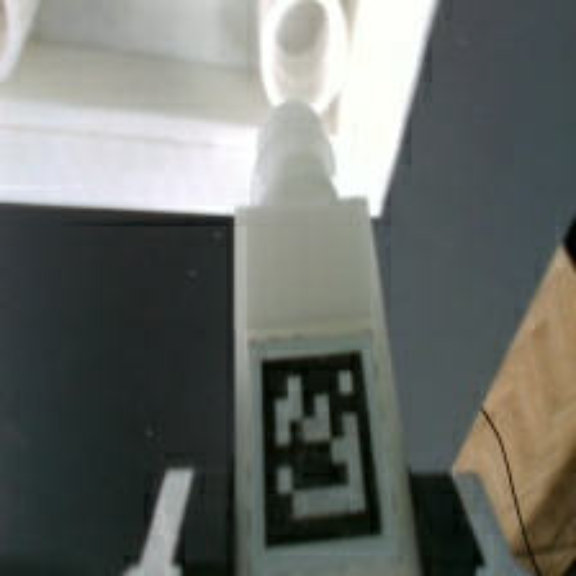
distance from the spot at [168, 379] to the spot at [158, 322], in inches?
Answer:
1.2 in
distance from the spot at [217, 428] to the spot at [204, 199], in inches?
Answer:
5.6 in
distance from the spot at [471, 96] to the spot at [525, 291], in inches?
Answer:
4.5 in
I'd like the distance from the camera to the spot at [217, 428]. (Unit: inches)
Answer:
11.6 in
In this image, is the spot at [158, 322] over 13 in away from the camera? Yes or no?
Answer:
no
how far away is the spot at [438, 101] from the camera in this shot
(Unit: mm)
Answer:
209 mm
